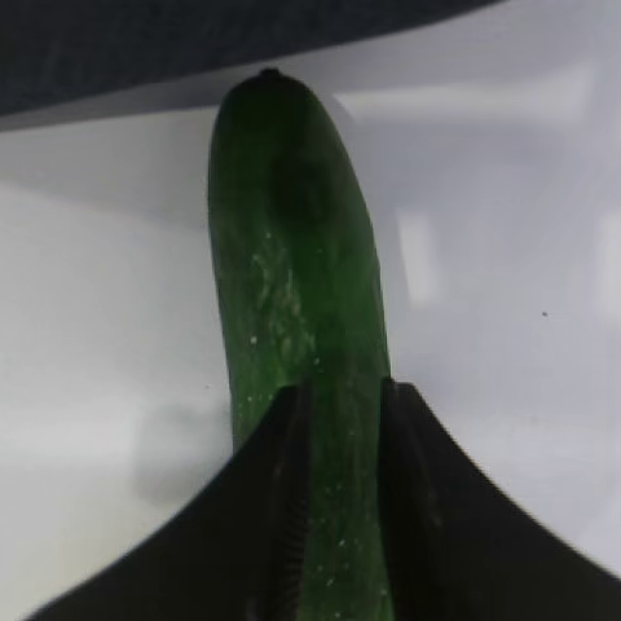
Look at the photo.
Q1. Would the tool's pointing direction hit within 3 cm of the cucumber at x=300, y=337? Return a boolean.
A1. True

